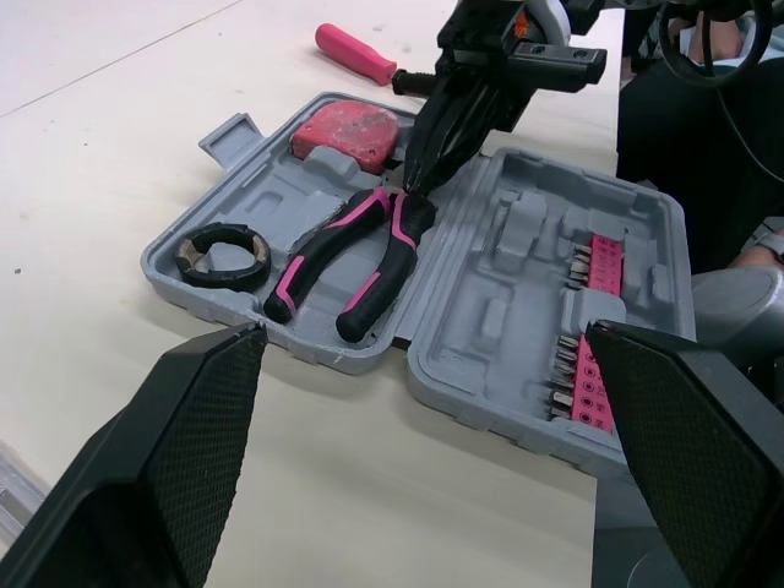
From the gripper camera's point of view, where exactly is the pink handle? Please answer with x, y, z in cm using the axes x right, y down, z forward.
-3.3, -21.1, 41.7

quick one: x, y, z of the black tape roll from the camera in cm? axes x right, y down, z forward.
-6.8, -0.6, 22.2

